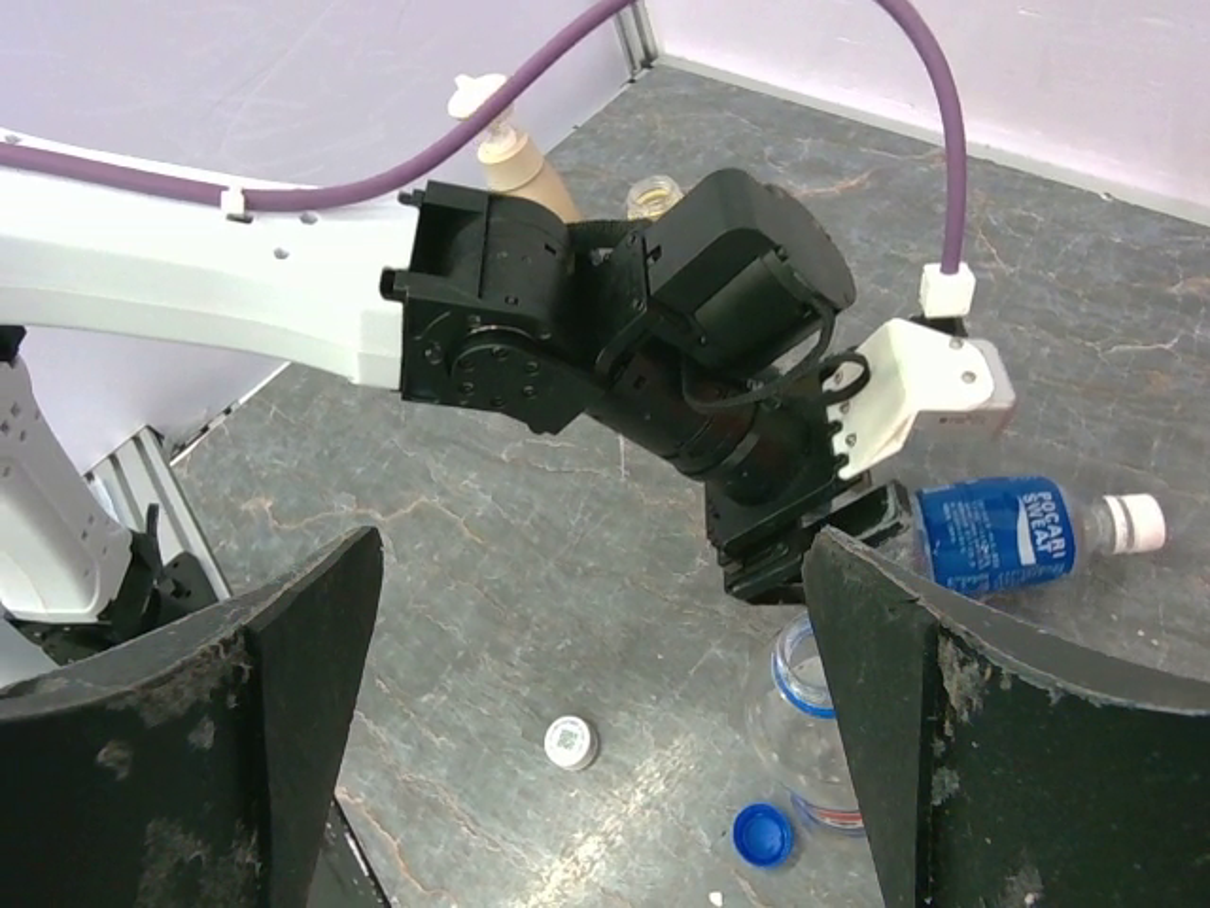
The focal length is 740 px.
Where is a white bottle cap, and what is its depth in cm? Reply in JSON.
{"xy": [1140, 524], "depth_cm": 37.6}
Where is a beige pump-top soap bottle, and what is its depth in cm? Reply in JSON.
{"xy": [515, 161], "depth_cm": 54.7}
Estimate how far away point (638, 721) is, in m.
0.452
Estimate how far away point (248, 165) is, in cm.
72.0
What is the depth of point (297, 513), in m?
0.644
